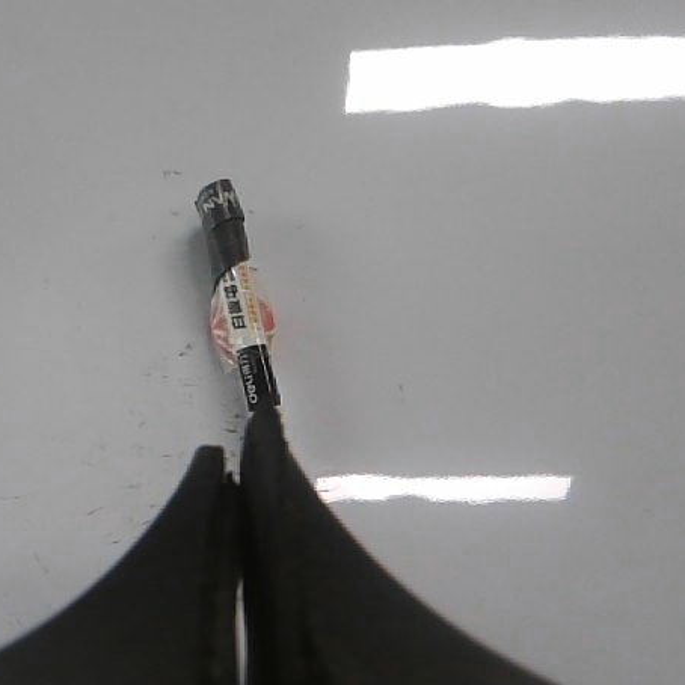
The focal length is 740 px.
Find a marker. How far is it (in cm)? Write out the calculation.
Location: (242, 317)
Endpoints: (222, 179), (254, 406)
Apparent span = sqrt((254 - 222)^2 + (406 - 179)^2) = 229 px
Physical span ≈ 10.5 cm
Distance from the camera = focal length * physical span / apparent span = 740 * 10.5 / 229 = 33.9 cm
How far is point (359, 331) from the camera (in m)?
0.35
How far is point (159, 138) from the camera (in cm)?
38.0
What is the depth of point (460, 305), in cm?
35.4
